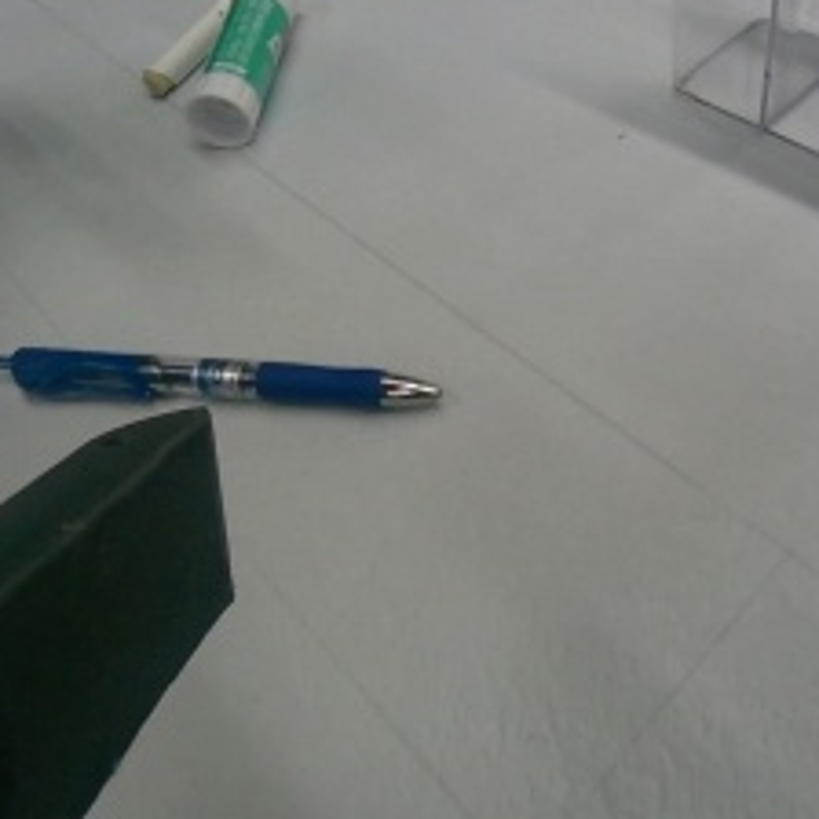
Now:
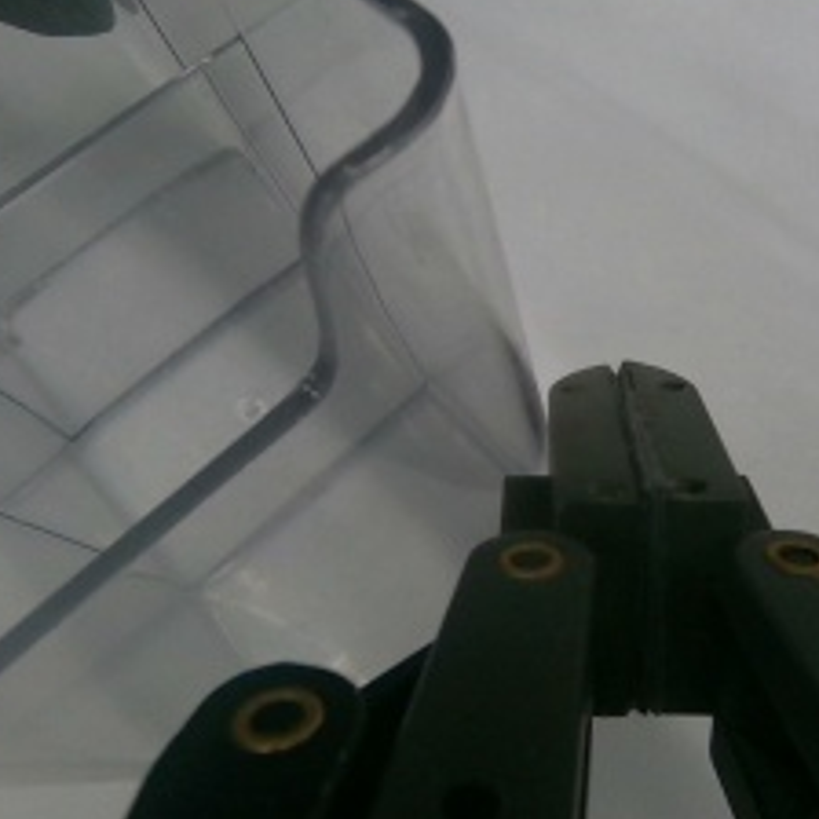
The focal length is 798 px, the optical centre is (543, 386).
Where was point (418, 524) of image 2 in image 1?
[681, 152]
